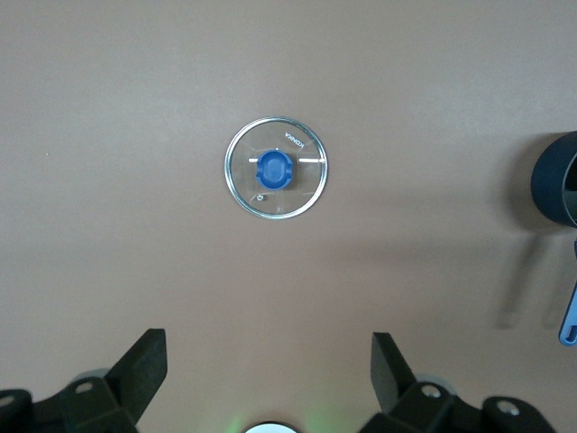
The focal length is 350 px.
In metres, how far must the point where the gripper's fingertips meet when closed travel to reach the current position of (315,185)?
0.45

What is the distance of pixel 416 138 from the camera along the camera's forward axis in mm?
578

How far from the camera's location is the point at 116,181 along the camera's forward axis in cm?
60.3

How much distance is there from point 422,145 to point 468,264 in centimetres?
22.6

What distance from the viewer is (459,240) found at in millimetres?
606

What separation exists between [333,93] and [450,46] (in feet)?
0.65

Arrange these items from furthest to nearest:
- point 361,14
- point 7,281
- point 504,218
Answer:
point 7,281 > point 504,218 > point 361,14

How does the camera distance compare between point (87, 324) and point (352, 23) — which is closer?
point (352, 23)

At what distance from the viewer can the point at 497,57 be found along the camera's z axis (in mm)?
553

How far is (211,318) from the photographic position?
0.64 metres

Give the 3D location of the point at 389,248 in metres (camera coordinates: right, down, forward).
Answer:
(0.171, 0.049, 0.612)

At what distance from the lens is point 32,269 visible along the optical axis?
2.085 feet

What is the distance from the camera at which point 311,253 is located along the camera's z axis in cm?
61.7

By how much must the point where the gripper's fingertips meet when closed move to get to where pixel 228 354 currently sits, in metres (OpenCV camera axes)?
(-0.108, 0.189, 0.491)

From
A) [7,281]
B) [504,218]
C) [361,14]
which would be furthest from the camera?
[7,281]

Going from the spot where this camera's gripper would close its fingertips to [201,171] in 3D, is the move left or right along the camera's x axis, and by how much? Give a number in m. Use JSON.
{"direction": "left", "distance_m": 0.143}

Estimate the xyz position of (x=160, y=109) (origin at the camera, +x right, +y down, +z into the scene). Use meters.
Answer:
(-0.219, -0.185, 0.581)

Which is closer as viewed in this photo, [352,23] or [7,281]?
[352,23]

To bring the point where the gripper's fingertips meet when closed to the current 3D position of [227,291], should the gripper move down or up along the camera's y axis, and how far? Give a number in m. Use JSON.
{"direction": "down", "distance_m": 0.067}

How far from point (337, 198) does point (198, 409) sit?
49.0 centimetres

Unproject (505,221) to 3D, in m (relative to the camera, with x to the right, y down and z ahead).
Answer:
(0.369, 0.002, 0.598)

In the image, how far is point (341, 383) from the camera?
66.1cm

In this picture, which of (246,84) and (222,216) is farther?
(222,216)

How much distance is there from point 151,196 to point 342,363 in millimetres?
462

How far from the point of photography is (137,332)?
0.65 m

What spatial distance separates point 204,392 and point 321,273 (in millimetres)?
330

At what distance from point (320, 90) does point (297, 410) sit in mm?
591
